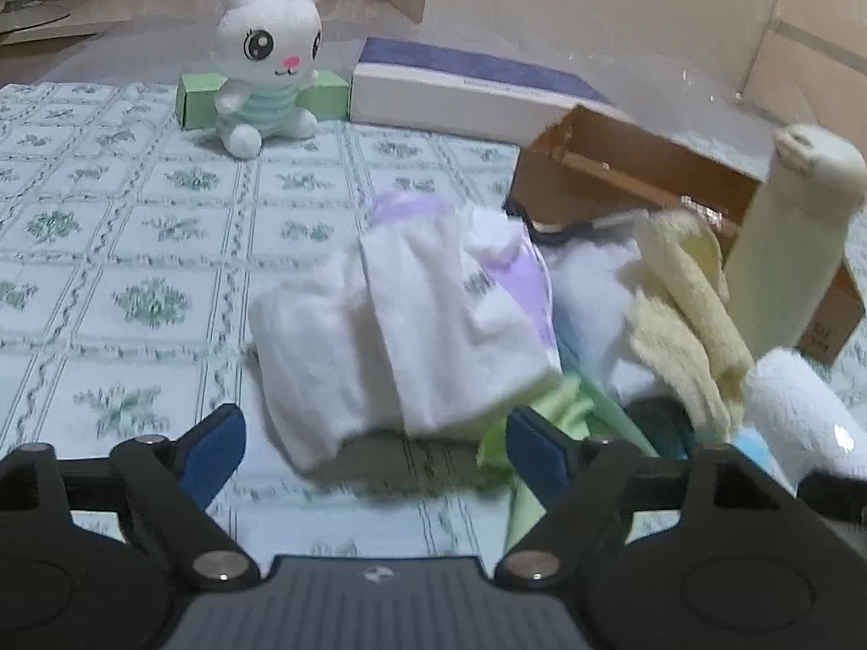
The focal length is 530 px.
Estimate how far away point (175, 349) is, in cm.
27.1
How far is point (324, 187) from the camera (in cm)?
44.8
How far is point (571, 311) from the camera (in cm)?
28.5
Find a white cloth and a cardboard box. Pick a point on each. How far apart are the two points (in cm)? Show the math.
White cloth: at (401, 336), depth ≈ 18.6 cm
Cardboard box: at (413, 86), depth ≈ 56.4 cm
Offset across the image ≈ 24.2 cm
Depth offset = 56.4 − 18.6 = 37.8 cm
Total distance = √(offset across the image² + depth offset²) = √(24.2² + 37.8²) = 44.9 cm
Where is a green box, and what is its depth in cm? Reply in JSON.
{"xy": [326, 99], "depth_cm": 57.2}
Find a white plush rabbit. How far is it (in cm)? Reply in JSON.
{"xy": [267, 35], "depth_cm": 42.4}
